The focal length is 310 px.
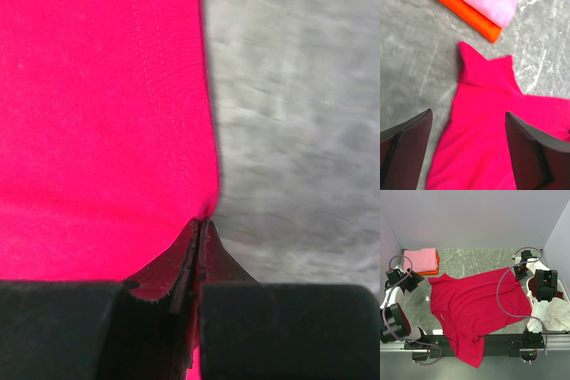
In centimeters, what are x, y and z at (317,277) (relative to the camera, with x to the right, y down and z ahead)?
(6.7, 4.6, 16.0)

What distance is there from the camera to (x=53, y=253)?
17.7 centimetres

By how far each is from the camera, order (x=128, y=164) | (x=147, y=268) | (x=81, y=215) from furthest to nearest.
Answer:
(x=81, y=215), (x=128, y=164), (x=147, y=268)

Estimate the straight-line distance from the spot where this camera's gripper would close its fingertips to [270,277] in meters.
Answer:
0.050

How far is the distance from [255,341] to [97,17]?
114 millimetres

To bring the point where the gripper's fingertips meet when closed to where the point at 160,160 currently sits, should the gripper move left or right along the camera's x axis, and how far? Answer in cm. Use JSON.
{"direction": "left", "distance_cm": 1.8}

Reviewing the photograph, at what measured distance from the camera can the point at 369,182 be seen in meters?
0.126

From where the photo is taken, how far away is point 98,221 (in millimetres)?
158

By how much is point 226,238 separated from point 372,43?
0.101 m

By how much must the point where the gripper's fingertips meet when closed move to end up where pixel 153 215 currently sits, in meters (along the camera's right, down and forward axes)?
(-0.023, -0.006, 0.002)

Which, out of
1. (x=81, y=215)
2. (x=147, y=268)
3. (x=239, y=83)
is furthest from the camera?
(x=81, y=215)

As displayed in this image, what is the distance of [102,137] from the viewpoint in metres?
0.133

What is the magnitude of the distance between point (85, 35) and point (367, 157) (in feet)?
0.382

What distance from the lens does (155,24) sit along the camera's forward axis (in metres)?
0.106

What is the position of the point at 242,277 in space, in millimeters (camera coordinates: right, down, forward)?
(14, 23, 81)

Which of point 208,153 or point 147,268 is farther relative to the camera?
point 208,153

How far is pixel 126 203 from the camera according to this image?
149 millimetres

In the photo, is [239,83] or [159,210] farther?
[159,210]

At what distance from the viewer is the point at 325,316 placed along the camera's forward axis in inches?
1.20

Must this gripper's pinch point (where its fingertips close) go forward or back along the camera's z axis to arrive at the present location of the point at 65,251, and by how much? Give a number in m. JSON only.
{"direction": "forward", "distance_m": 0.026}

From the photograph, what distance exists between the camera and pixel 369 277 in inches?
6.09

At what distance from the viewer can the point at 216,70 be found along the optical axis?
11.2 cm

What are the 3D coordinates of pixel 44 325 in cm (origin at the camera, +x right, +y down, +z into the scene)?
(-1.5, 1.4, 3.2)

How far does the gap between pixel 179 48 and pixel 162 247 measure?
9.6 cm

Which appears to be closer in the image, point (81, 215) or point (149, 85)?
point (149, 85)

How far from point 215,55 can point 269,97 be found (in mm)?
25

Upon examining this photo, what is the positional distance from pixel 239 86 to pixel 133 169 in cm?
5.7
